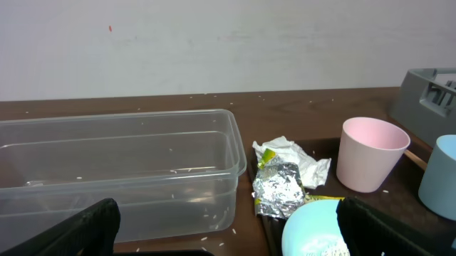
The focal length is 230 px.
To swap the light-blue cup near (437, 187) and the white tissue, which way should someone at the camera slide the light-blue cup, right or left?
Left

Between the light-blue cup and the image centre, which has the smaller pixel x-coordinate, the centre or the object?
The centre

